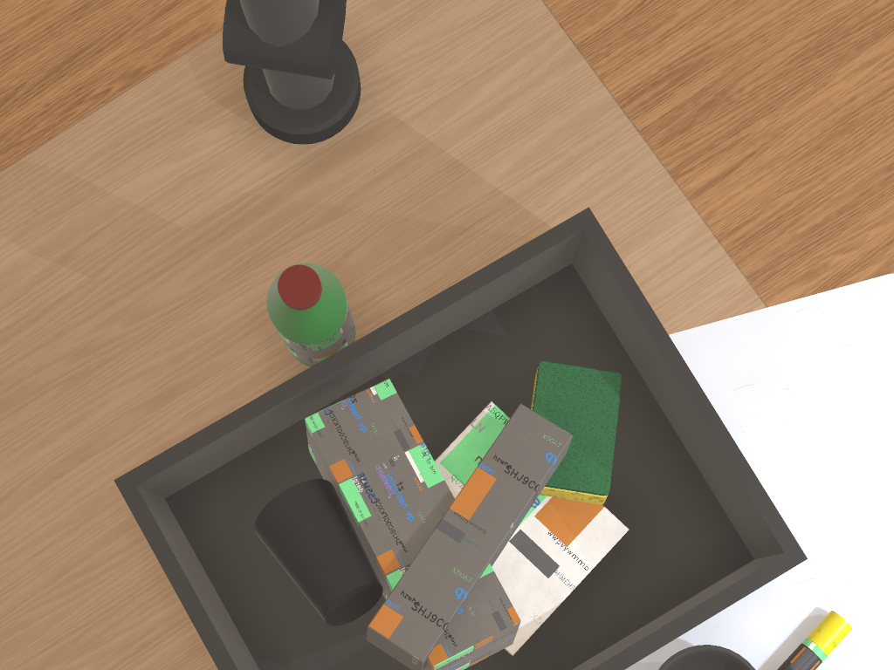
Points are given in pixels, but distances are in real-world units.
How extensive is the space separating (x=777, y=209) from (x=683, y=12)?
0.952 ft

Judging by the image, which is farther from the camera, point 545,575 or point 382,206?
point 382,206

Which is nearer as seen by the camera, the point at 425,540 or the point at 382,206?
the point at 425,540

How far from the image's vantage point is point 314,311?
1151mm

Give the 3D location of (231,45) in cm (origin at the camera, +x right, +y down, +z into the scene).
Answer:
(-15.5, -20.9, 116.9)

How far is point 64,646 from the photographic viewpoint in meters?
1.264

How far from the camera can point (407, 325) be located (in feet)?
3.891

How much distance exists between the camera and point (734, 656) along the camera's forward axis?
1.228 meters

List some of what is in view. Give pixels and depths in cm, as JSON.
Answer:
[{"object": "sponge", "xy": [587, 422], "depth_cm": 121.9}, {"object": "bottle", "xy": [311, 312], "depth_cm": 114.9}]

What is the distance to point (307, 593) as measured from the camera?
1135mm

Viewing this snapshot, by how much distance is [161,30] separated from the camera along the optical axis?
2.125 m

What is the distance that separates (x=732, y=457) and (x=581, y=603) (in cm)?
18.5

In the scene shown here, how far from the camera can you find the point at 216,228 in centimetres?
132.3

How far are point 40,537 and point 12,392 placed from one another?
4.70 inches

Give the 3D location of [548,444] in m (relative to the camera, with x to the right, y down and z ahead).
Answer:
(0.073, 0.079, 1.170)

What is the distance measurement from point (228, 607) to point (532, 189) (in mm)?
415

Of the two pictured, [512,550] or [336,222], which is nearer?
[512,550]

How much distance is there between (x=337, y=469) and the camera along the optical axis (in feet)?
3.798
